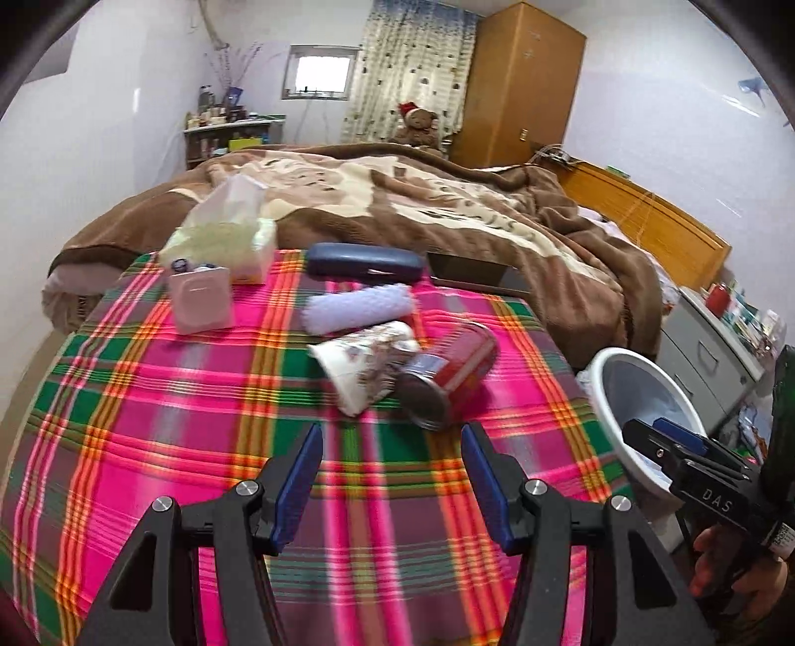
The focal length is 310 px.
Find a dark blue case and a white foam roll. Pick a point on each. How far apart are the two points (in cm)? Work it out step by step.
Dark blue case: at (362, 263), depth ≈ 35.3 cm
White foam roll: at (358, 308), depth ≈ 27.6 cm
Gap in the image plane ≈ 6.6 cm
Depth gap = 35.3 − 27.6 = 7.7 cm
Total distance = √(gap in the image plane² + depth gap²) = √(6.6² + 7.7²) = 10.1 cm
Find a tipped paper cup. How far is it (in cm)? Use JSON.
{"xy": [365, 362], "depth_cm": 22.0}
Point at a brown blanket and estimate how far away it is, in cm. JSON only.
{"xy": [447, 198], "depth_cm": 88.3}
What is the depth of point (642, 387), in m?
0.357
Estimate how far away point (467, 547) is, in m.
0.159
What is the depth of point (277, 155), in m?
1.192
